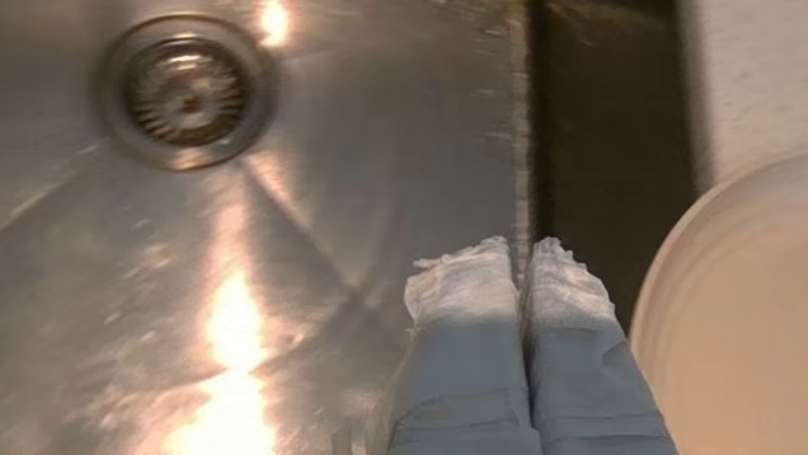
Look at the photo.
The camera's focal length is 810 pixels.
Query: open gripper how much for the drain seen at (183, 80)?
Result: roughly 10.9 centimetres
